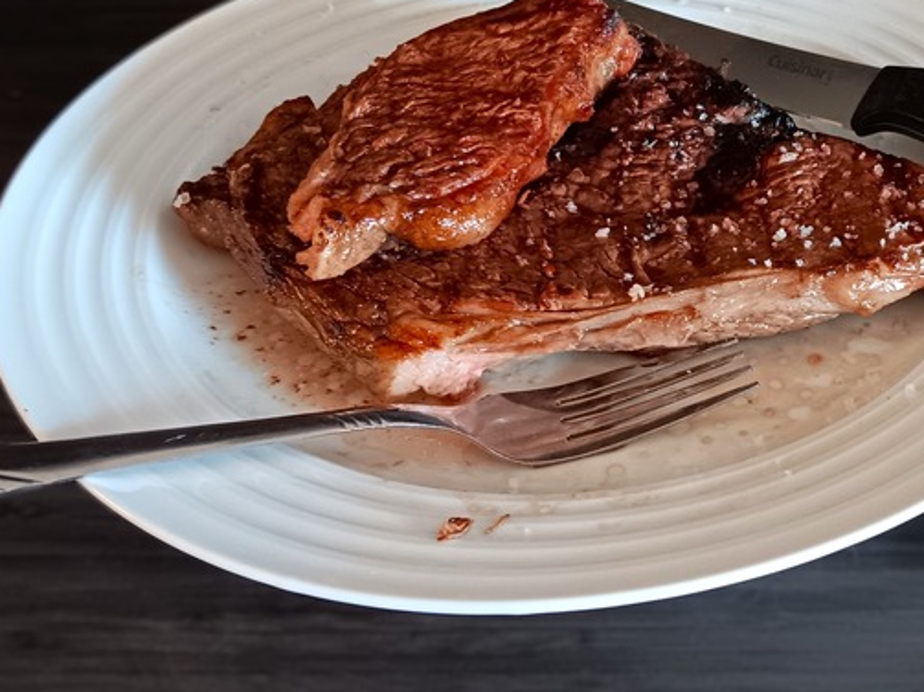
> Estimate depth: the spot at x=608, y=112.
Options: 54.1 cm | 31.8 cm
54.1 cm
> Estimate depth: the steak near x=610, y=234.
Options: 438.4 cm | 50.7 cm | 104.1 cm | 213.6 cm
50.7 cm
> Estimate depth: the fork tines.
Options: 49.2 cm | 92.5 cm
49.2 cm
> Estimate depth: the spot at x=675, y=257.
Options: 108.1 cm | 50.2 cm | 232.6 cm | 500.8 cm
50.2 cm
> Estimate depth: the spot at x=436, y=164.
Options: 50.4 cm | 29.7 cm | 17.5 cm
50.4 cm
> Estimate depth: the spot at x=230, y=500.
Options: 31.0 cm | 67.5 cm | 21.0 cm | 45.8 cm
45.8 cm
